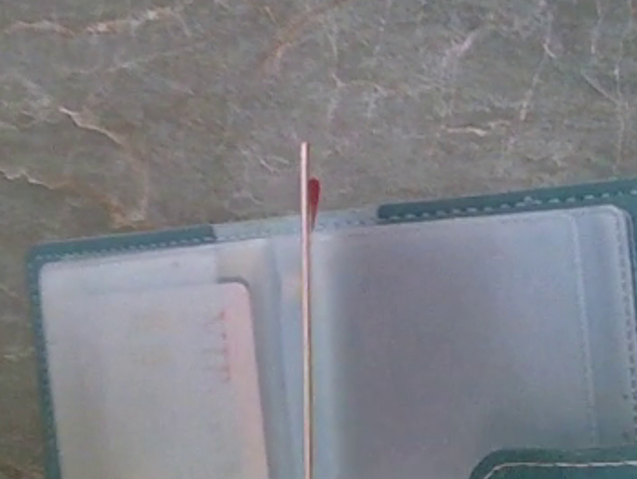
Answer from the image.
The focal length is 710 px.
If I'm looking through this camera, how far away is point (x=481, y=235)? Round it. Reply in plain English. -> Close to 15 cm.
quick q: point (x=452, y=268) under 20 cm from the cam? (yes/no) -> yes
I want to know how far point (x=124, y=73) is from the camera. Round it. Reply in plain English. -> Maybe 19 cm.
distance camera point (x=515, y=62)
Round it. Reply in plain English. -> It's 15 cm away.
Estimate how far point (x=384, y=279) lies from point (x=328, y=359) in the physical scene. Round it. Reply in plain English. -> The distance is about 2 cm.
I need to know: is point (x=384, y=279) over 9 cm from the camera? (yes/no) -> yes
